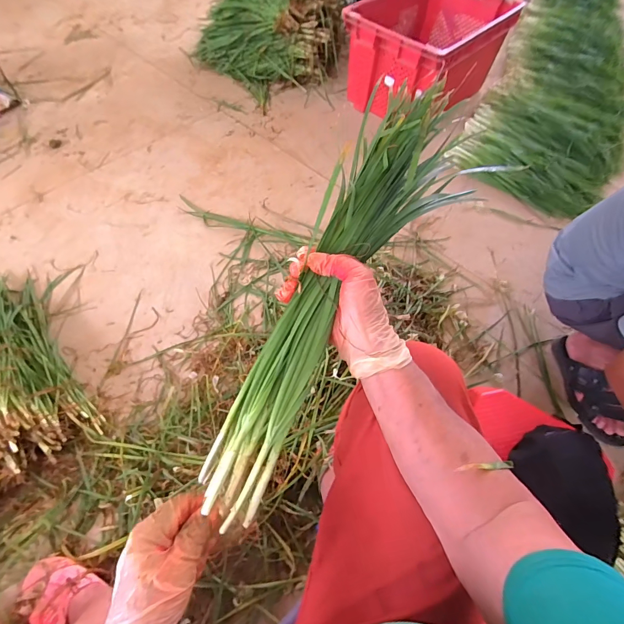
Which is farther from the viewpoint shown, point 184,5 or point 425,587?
point 184,5

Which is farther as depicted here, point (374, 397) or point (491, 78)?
point (491, 78)

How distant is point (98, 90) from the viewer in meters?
1.421

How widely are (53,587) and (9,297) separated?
2.235ft

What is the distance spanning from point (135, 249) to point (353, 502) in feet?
3.035

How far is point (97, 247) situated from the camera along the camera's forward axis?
1030mm

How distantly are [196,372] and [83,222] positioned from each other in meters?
0.627

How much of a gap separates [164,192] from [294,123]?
0.595 m

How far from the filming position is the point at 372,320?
36.1cm

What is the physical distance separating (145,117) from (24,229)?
627mm

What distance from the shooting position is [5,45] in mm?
1608

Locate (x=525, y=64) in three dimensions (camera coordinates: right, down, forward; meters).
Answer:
(1.049, -1.217, 1.742)

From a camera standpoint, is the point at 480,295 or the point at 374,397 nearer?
the point at 374,397

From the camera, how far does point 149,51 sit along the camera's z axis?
64.08 inches

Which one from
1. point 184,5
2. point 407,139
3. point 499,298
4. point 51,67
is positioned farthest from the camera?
point 184,5

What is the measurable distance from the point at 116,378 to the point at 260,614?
1.880ft

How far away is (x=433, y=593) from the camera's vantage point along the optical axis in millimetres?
344

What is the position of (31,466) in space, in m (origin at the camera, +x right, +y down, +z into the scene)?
(-0.567, 0.313, 0.717)

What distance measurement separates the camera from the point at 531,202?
124.9 centimetres

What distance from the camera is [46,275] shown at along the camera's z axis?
38.22 inches

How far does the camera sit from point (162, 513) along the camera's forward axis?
0.323 metres

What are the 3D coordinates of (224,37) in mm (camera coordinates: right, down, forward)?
(-380, -1194, 1543)

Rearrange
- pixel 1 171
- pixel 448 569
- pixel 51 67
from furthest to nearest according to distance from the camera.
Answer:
pixel 51 67
pixel 1 171
pixel 448 569
